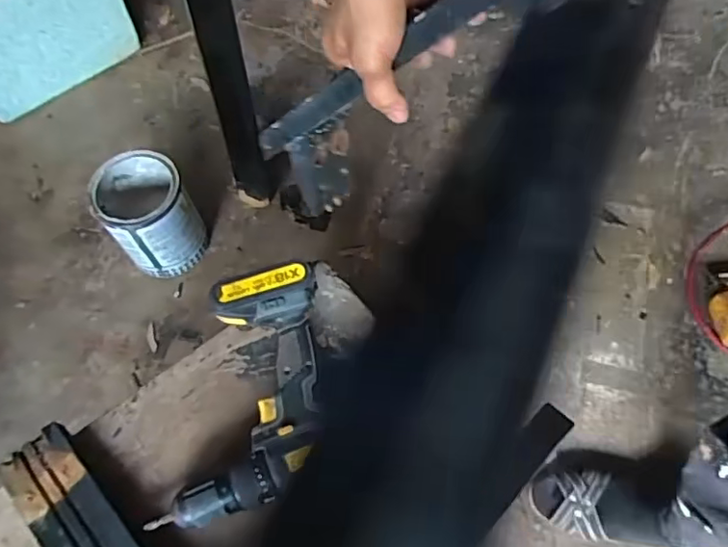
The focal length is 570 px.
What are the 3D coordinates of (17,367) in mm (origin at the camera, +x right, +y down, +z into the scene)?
(-662, 180, 1098)

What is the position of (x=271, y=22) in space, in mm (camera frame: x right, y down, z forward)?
(-241, -651, 1488)

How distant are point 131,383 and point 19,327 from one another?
0.27 m

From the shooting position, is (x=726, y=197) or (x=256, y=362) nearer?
(x=256, y=362)

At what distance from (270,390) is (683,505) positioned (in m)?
0.60

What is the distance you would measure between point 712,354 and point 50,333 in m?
1.25

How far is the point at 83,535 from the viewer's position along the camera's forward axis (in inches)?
20.69

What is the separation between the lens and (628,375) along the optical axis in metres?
1.04

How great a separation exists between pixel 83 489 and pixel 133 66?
3.905ft

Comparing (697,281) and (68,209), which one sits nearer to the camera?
(697,281)

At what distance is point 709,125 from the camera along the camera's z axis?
4.108 feet

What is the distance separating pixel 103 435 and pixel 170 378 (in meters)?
0.09

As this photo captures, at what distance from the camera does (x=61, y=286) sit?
1.16m

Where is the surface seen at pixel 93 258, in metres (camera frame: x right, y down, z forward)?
(-0.564, -0.031, 1.198)

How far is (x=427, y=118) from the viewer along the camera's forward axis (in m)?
1.30

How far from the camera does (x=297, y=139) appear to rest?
20.34 inches

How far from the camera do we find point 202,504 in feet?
1.74

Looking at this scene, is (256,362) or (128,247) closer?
(256,362)

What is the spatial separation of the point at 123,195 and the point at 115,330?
267 millimetres

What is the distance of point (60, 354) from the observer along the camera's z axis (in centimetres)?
110.8

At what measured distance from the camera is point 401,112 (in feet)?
1.43

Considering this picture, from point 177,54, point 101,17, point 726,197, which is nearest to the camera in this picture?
point 726,197

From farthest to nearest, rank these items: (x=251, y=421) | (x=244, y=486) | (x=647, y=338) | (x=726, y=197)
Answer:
(x=726, y=197), (x=647, y=338), (x=251, y=421), (x=244, y=486)
